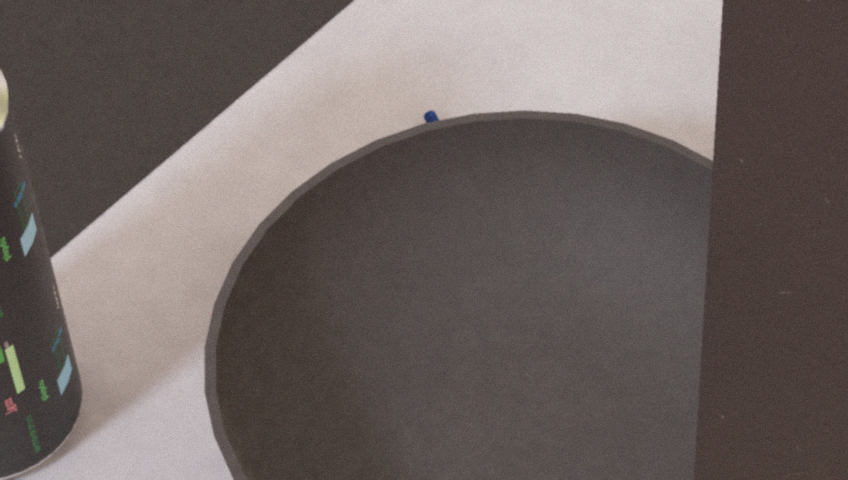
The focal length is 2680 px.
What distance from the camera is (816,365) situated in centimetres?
47.3

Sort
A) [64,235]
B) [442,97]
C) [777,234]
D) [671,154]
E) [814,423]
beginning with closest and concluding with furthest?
1. [777,234]
2. [814,423]
3. [671,154]
4. [442,97]
5. [64,235]

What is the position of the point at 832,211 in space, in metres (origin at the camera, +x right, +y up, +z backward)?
(0.067, 0.005, -0.439)

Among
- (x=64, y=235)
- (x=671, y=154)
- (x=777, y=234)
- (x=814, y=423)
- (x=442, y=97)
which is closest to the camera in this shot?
(x=777, y=234)

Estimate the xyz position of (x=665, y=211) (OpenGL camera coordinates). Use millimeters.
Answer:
(68, 8, -758)

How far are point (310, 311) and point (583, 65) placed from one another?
0.448ft

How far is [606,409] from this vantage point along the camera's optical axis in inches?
29.36

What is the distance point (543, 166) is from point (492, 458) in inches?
3.43

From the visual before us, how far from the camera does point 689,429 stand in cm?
73.9

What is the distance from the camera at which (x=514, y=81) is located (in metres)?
0.829

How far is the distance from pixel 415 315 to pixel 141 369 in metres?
0.080

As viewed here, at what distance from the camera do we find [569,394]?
749mm

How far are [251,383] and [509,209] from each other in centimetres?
9.5

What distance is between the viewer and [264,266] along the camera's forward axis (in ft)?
2.424

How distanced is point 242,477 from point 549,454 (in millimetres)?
96

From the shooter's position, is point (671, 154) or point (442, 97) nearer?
point (671, 154)

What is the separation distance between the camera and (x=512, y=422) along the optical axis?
2.442ft

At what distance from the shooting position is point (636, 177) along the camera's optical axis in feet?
2.489

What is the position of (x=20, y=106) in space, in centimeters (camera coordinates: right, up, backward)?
(-27.3, 9.0, -181.4)

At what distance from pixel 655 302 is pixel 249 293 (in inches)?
4.58

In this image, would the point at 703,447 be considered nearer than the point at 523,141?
Yes

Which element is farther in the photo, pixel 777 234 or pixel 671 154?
pixel 671 154

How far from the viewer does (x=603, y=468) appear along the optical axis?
0.734 m
